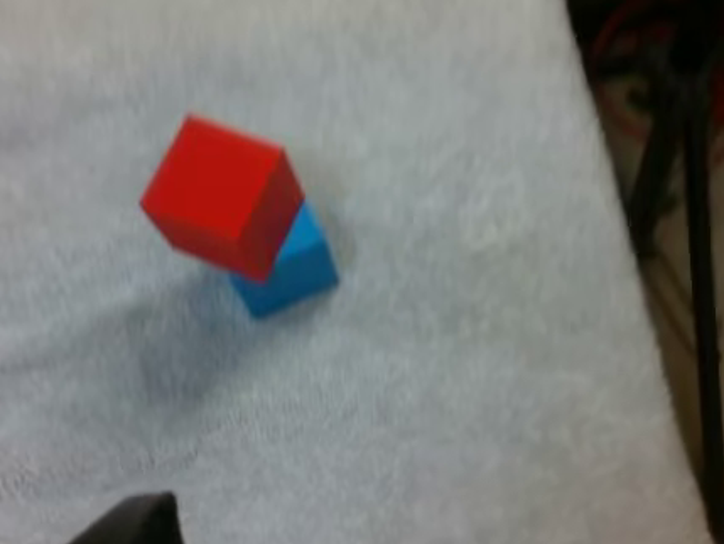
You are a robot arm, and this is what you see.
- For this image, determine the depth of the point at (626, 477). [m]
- 0.40 metres
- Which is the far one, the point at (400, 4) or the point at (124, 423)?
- The point at (400, 4)
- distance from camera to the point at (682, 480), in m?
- 0.40 metres
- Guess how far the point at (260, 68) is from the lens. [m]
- 0.49 metres
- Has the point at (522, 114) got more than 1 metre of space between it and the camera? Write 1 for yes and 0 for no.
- 0
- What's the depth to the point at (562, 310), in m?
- 0.43 metres
